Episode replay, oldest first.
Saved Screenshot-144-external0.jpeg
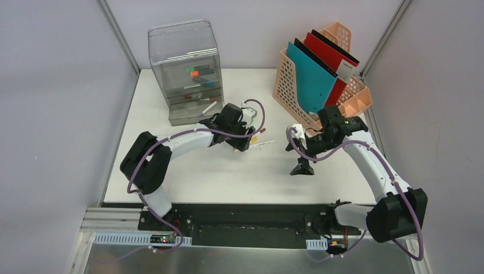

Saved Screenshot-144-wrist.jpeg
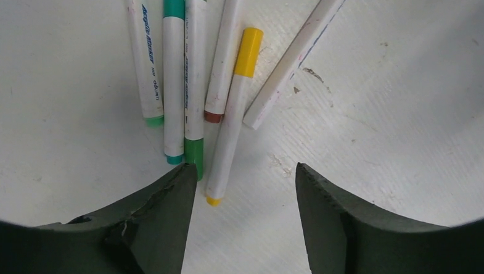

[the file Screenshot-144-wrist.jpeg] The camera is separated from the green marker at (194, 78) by 16.9 cm.
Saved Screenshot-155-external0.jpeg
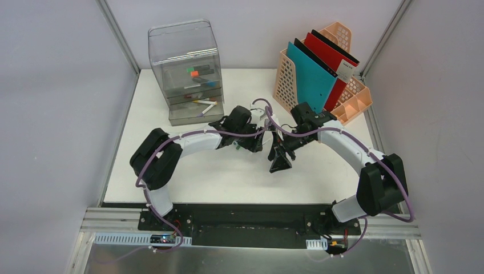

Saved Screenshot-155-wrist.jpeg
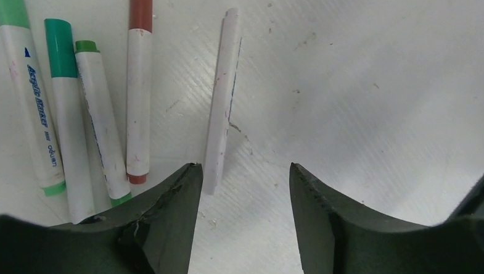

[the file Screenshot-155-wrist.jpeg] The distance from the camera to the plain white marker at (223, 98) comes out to 18.3 cm.
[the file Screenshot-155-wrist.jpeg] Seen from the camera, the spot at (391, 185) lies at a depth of 24.0 cm.
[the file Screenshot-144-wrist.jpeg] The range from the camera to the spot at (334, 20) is 18.0 cm.
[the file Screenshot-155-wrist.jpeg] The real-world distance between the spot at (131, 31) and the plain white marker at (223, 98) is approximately 6.8 cm.
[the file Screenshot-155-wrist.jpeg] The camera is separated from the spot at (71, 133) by 15.3 cm.
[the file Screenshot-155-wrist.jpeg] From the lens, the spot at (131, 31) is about 15.4 cm away.
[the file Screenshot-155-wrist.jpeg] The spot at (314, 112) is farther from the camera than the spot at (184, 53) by 3.4 cm.
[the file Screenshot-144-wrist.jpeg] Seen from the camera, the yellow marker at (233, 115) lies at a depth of 17.9 cm.
